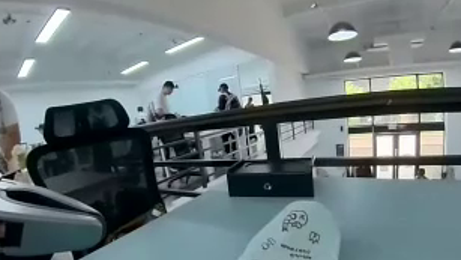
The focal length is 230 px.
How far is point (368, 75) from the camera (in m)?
5.498
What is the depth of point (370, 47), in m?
5.180
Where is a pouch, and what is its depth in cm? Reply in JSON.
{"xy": [295, 238], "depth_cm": 34.2}
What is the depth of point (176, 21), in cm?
244.2
